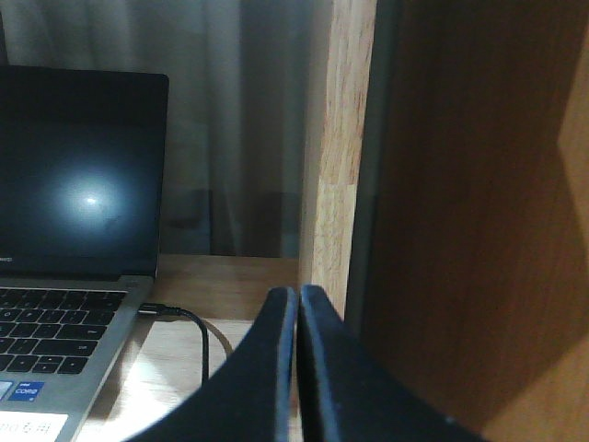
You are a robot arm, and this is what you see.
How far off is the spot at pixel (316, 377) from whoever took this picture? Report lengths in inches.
3.0 inches

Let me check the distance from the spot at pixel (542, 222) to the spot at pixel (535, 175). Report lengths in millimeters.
34 millimeters

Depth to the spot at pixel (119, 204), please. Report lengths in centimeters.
48.3 centimeters

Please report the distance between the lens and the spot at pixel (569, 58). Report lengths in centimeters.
29.1 centimeters

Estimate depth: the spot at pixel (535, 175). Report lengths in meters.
0.324 meters

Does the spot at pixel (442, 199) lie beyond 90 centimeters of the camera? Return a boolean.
False

